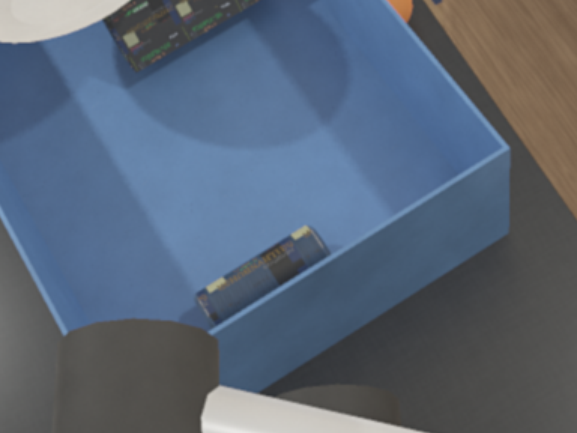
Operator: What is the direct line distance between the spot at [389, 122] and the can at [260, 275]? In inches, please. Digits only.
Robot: 9.1
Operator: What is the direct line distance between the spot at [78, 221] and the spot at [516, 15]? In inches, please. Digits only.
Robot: 33.6
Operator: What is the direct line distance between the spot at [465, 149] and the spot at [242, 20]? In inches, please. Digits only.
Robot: 13.2
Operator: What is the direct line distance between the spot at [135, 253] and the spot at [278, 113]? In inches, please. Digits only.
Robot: 8.3
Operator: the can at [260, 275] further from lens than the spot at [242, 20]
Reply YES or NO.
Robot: NO
